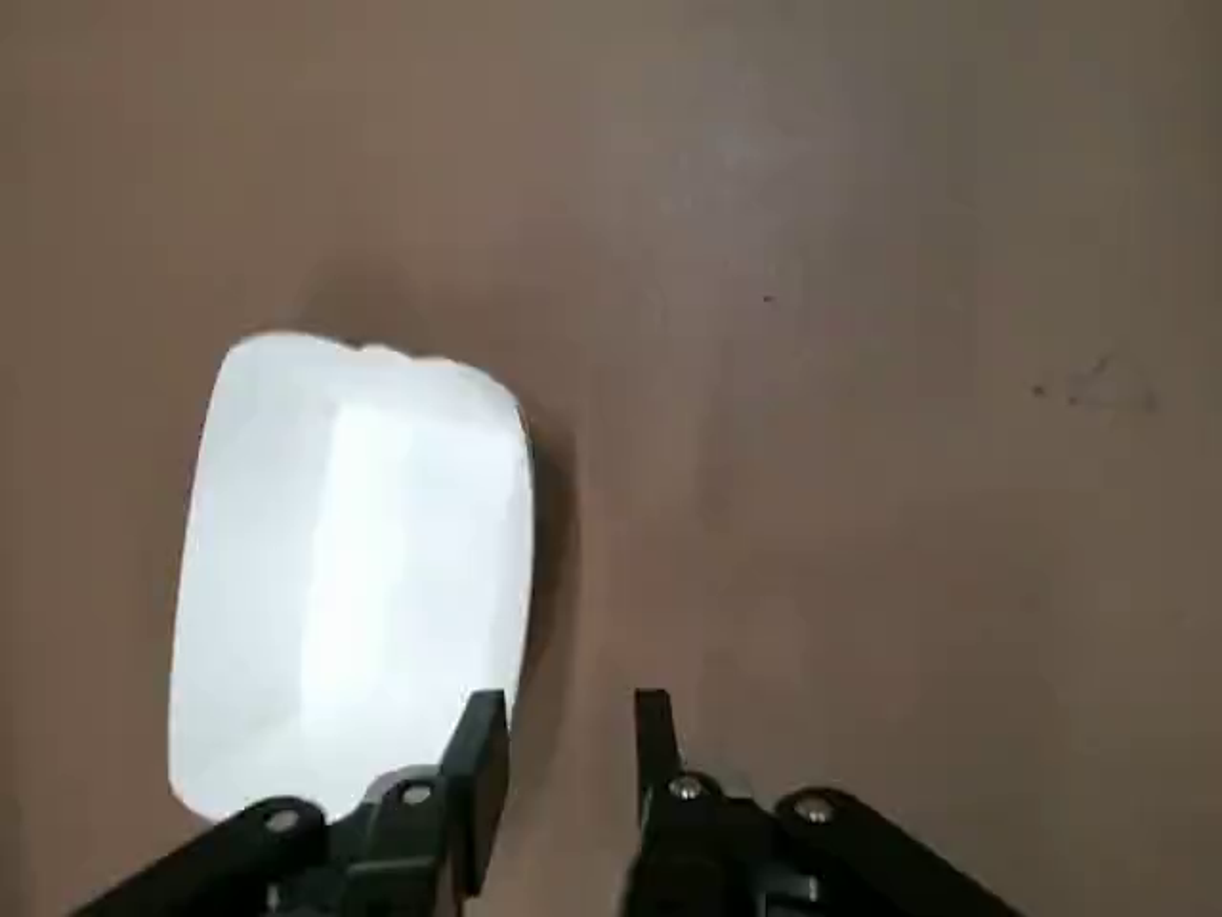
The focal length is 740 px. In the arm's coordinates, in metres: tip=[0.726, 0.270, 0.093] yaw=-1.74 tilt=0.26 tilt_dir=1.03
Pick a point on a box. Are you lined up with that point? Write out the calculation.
Box: at (354, 575)
Where the gripper would land: (650, 625)
Error right in the picture ≈ -0.102 m
Error up in the picture ≈ 0.014 m
Picture right, in the arm's axes = (cos(yaw), sin(yaw)) = (cos(-1.74), sin(-1.74)) = (-0.168, -0.986)
Picture up, in the arm's axes = (-sin(yaw), cos(yaw)) = (0.986, -0.168)
Move = error right × picture right + error up × picture up = -0.102 × (-0.168, -0.986) + 0.014 × (0.986, -0.168) = (0.031, 0.098) m
New position = tip + move = (0.726, 0.270) + (0.031, 0.098) = (0.757, 0.368) m
Distance to move = √(0.031² + 0.098²) = 0.103 m
Lined up (within 0.02 m)? 0.103 ≥ 0.02, so no
